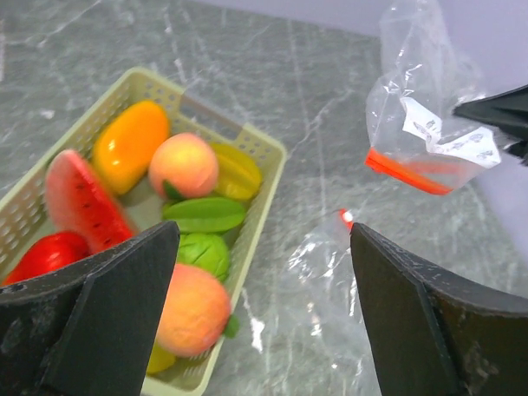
**Question:** Looking at the image, does the pale yellow-green perforated tray near x=23, y=221 sit to the right of the end effector?
**Answer:** No

**Question:** How far to go forward till I'm level with the pale yellow-green perforated tray near x=23, y=221? Answer in m.
**Answer:** 0.089

